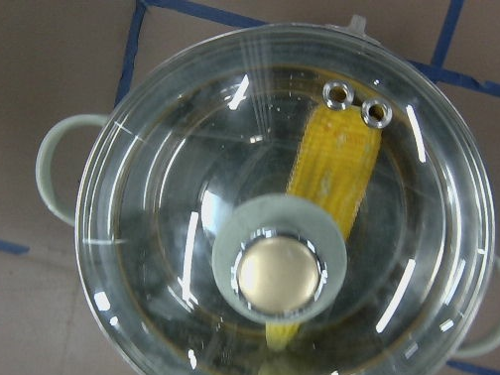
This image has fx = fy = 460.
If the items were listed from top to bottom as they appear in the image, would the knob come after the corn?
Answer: yes
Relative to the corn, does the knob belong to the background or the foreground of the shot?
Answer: the foreground
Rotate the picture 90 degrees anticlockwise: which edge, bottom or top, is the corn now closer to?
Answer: top
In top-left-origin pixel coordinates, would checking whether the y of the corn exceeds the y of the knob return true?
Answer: no
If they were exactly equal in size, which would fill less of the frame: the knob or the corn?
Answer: the corn
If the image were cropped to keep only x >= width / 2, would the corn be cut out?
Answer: no
